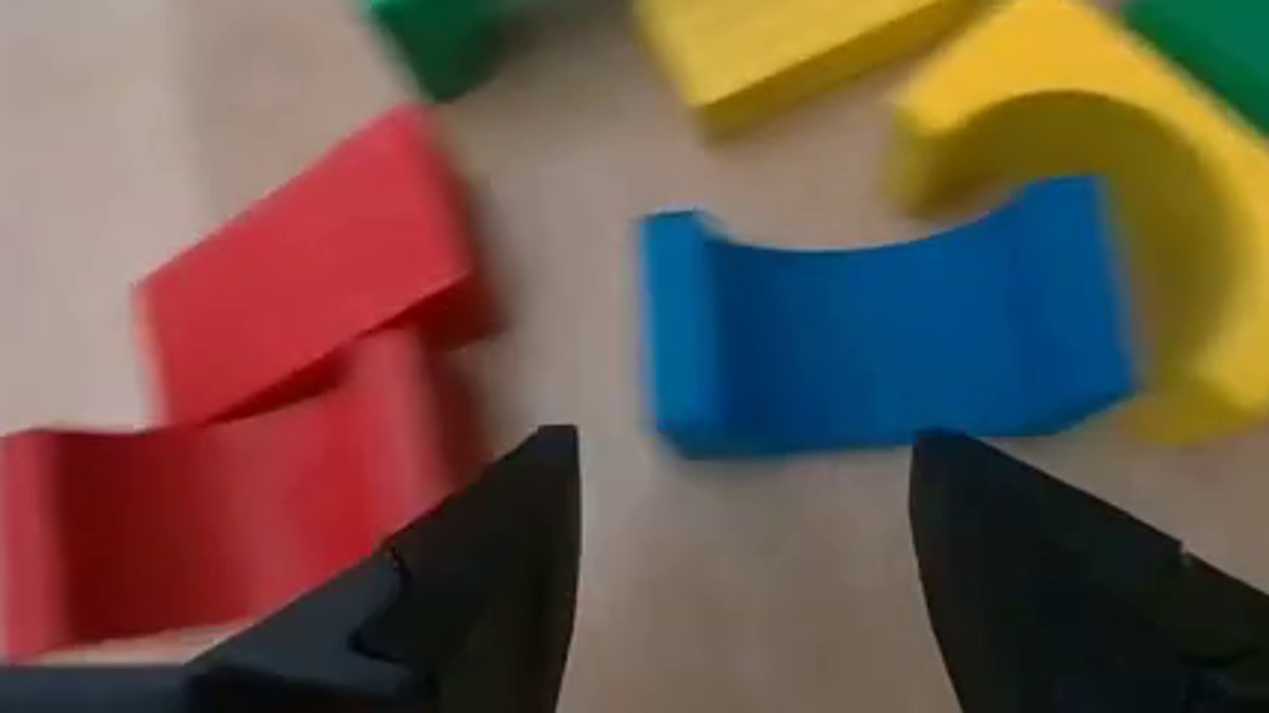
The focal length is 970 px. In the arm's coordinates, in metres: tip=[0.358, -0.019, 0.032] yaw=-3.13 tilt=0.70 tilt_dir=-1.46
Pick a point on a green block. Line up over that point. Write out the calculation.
Green block: pixel (1267, 10)
Going straight down, the gripper lands at: (755, 524)
Error right in the picture ≈ 0.078 m
Error up in the picture ≈ 0.070 m
Picture right, in the arm's axes = (cos(yaw), sin(yaw)) = (cos(-3.13), sin(-3.13)) = (-1.000, -0.012)
Picture up, in the arm's axes = (-sin(yaw), cos(yaw)) = (0.012, -1.000)
Move = error right × picture right + error up × picture up = 0.078 × (-1.000, -0.012) + 0.070 × (0.012, -1.000) = (-0.077, -0.071) m
Target = tip + move = (0.358, -0.019) + (-0.077, -0.071) = (0.281, -0.090) m
Distance to move = √((-0.077)² + (-0.071)²) = 0.105 m
Lined up before the move (within 0.02 m)? 0.105 ≥ 0.02, so no
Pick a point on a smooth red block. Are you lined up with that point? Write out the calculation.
Smooth red block: pixel (343, 259)
Going straight down, the gripper lands at: (755, 524)
Error right in the picture ≈ -0.060 m
Error up in the picture ≈ 0.037 m
Picture right, in the arm's axes = (cos(yaw), sin(yaw)) = (cos(-3.13), sin(-3.13)) = (-1.000, -0.012)
Picture up, in the arm's axes = (-sin(yaw), cos(yaw)) = (0.012, -1.000)
Move = error right × picture right + error up × picture up = -0.060 × (-1.000, -0.012) + 0.037 × (0.012, -1.000) = (0.060, -0.036) m
Target = tip + move = (0.358, -0.019) + (0.060, -0.036) = (0.418, -0.055) m
Distance to move = √(0.060² + (-0.036)²) = 0.070 m
Lined up (within 0.02 m)? 0.070 ≥ 0.02, so no
